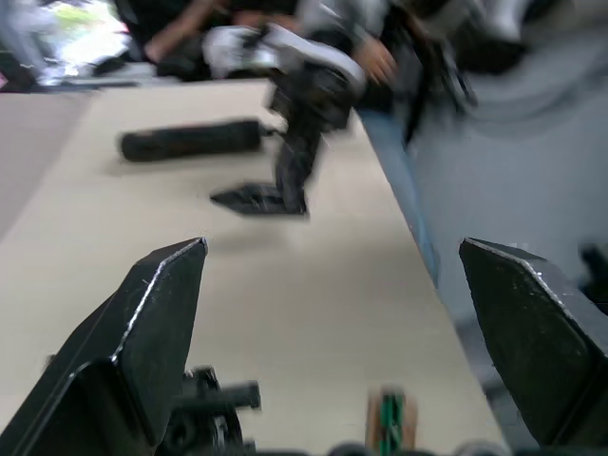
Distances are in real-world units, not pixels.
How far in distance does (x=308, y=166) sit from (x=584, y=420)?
0.264m

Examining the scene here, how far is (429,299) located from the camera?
0.299m

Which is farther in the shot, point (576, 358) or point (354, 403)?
point (354, 403)

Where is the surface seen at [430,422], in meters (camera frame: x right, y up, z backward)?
(0.078, -0.120, -0.228)

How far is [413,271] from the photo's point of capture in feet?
1.054

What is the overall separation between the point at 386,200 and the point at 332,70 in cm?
15.9

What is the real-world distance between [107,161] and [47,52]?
97.1 cm

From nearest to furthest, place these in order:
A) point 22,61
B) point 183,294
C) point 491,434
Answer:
point 183,294
point 491,434
point 22,61

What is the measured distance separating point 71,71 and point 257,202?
95.3 centimetres

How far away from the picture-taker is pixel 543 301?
0.224ft

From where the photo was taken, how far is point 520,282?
75mm

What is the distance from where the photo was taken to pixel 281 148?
12.13 inches

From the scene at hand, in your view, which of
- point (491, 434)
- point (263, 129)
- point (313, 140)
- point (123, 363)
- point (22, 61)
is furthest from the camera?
point (22, 61)

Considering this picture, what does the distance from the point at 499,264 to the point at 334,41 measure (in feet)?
0.852

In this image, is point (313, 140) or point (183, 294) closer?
point (183, 294)

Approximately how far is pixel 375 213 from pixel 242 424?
22.9 centimetres

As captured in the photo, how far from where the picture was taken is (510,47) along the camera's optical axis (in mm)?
295

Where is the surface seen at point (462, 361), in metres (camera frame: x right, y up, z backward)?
(0.110, -0.093, -0.259)

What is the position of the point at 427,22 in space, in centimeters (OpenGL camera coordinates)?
(10.8, 18.1, -32.5)

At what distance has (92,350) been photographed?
58 mm

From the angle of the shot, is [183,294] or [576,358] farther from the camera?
[183,294]

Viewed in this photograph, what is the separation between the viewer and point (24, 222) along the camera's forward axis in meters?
0.363

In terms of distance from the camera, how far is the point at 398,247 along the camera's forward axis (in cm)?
34.2
